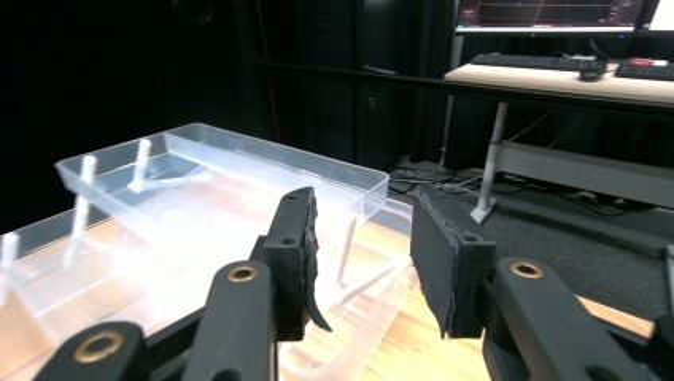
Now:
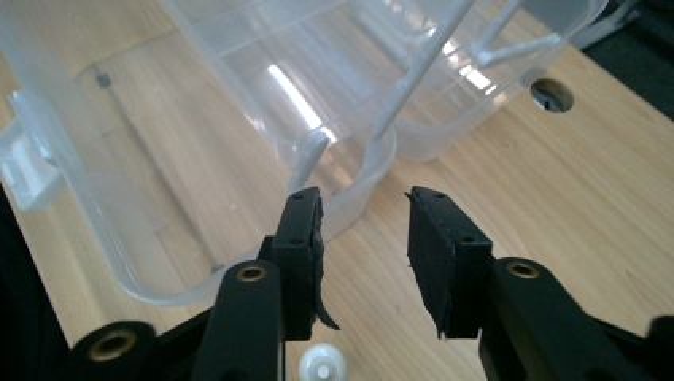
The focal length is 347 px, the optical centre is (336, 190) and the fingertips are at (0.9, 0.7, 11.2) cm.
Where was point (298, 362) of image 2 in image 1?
out of view
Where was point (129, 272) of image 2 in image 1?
out of view
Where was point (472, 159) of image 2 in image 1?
[393, 376]
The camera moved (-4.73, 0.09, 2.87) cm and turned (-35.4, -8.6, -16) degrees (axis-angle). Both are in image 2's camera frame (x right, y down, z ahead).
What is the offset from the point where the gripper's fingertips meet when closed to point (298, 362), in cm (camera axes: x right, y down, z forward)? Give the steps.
In image 1: out of view, so can't triangulate
Depth ≈ 25.9 cm
Right of the camera ≈ -2.9 cm
Down from the camera ≈ 13.0 cm
From the fingertips = (right, down, depth) - fingertips = (-2.9, 13.0, 25.9) - (0.9, 0.7, 11.2) = (-3.8, 12.3, 14.7) cm
Would the fingertips close on that exact spot? no
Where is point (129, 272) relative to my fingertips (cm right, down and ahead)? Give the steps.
In image 1: out of view, so can't triangulate
Depth ≈ 19.3 cm
Right of the camera = (x - centre x) × depth / focal length = (129 - 336) × 19.3 / 347 = -11.5 cm
Down from the camera = (y - centre y) × depth / focal length = (272 - 190) × 19.3 / 347 = 4.6 cm
From the fingertips = (right, down, depth) - fingertips = (-11.5, 4.6, 19.3) - (0.9, 0.7, 11.2) = (-12.4, 3.9, 8.1) cm
Would the fingertips close on that exact spot? no
